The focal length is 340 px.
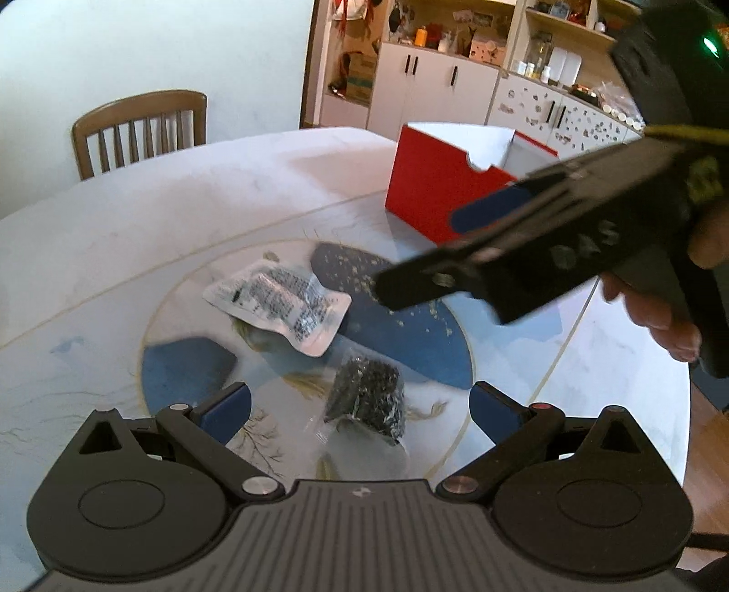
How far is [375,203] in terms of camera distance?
16.31 inches

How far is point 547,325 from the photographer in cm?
29.8

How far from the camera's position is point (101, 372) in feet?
0.613

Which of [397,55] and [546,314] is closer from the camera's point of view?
[546,314]

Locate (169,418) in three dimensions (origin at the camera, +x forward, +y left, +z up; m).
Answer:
(0.081, 0.054, -0.033)

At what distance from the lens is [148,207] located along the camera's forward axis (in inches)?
13.40

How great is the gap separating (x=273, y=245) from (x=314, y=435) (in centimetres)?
19.4

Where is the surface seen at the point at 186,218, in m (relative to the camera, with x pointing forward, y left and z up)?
(0.333, 0.193, 0.093)

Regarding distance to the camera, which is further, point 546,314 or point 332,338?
point 546,314

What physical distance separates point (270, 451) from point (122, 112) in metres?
1.106

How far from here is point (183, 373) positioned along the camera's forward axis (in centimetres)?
20.4

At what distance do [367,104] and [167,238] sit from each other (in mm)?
2670

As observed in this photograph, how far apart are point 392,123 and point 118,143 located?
6.741 ft

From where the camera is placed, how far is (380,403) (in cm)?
18.8

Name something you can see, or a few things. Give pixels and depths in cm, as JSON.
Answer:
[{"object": "marble table", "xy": [136, 218], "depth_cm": 32.2}]

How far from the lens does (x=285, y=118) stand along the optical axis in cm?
122.8

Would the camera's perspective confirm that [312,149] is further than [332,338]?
Yes

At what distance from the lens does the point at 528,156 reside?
0.481m
